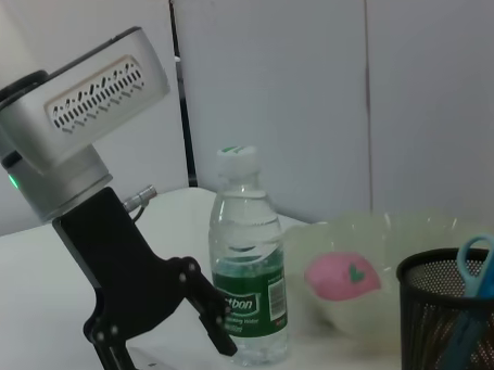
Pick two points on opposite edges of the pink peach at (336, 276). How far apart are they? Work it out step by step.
True span: about 5.9 cm
Endpoints: (312, 286), (372, 264)
Span in the image = sqrt((372 - 312)^2 + (286 - 264)^2) = 64 px
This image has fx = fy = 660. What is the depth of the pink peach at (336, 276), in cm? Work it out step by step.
Distance from the camera = focal length * true span / span in the image = 660 * 5.9 / 64 = 60.8 cm
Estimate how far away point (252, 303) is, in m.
0.521
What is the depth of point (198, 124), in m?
1.063
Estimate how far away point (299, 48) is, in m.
0.793
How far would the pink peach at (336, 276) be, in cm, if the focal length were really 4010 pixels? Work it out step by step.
Distance from the camera = focal length * true span / span in the image = 4010 * 5.9 / 64 = 369.7 cm
